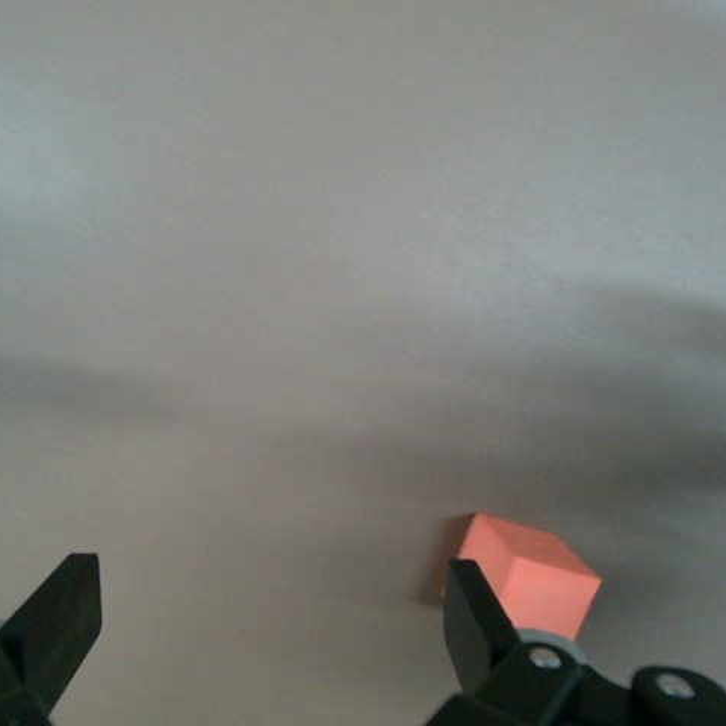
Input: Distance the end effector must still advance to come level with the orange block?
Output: 163 mm.
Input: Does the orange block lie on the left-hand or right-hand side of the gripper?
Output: Right.
